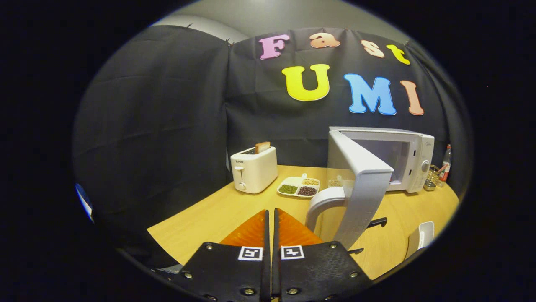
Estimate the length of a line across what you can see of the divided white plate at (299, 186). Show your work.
True size ≈ 15.4 cm
Opposite edges: (281, 182), (320, 187)
Size in pixels = √((320 − 281)² + (187 − 182)²) = 39 px
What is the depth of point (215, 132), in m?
0.811
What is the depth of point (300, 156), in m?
0.817
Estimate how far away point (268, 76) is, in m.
0.778
